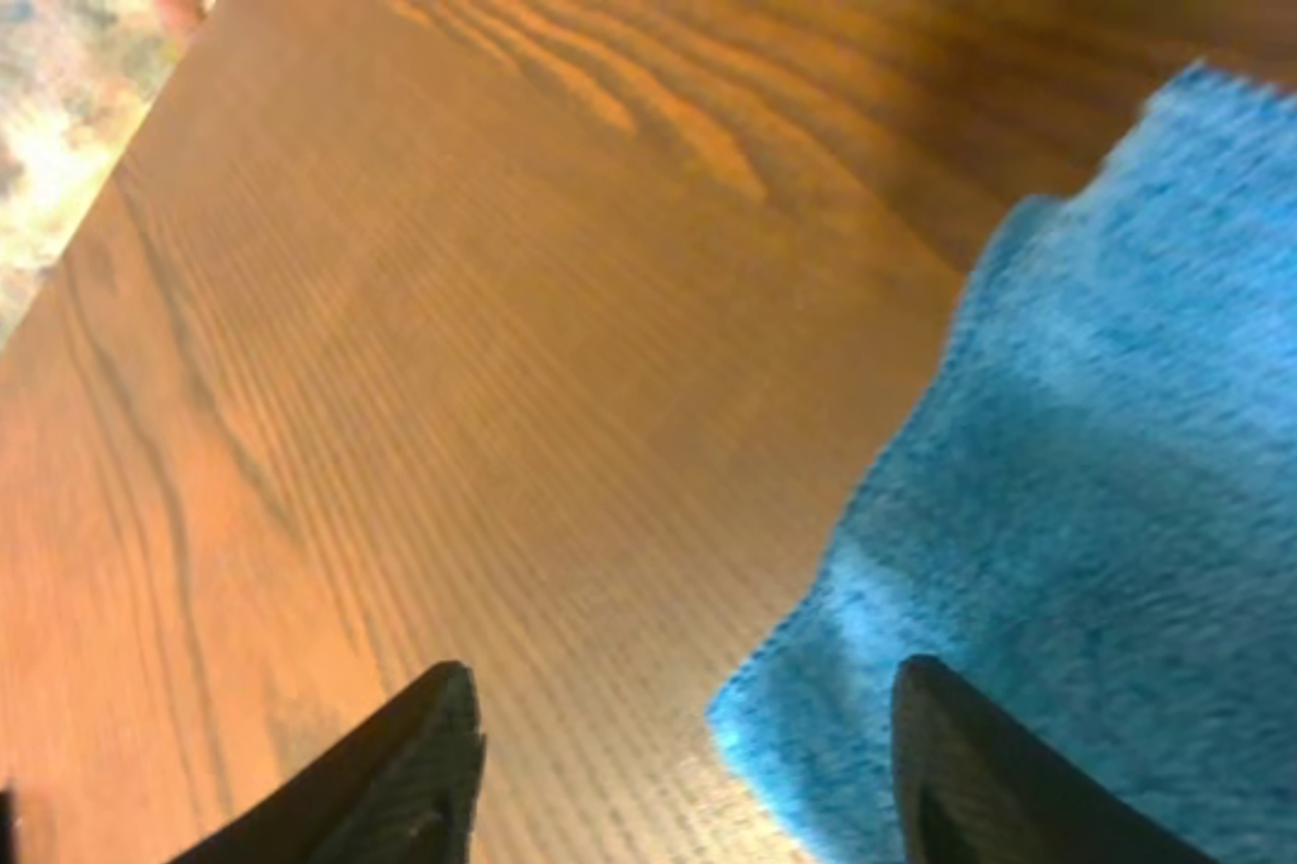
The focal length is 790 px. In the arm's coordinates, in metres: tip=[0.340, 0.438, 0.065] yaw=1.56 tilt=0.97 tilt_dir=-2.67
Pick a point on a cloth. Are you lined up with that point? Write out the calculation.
Cloth: pixel (1145, 531)
Going straight down, the gripper lands at: (764, 726)
Error right in the image ≈ 0.053 m
Error up in the image ≈ 0.023 m
Image right, in the arm's axes = (cos(yaw), sin(yaw)) = (cos(1.56), sin(1.56)) = (0.011, 1.000)
Image up, in the arm's axes = (-sin(yaw), cos(yaw)) = (-1.000, 0.011)
Move = error right × image right + error up × image up = 0.053 × (0.011, 1.000) + 0.023 × (-1.000, 0.011) = (-0.022, 0.053) m
Goal = tip + move = (0.340, 0.438) + (-0.022, 0.053) = (0.318, 0.491) m
Length of the move = √((-0.022)² + 0.053²) = 0.057 m
Lined up (within 0.02 m)? 0.057 ≥ 0.02, so no
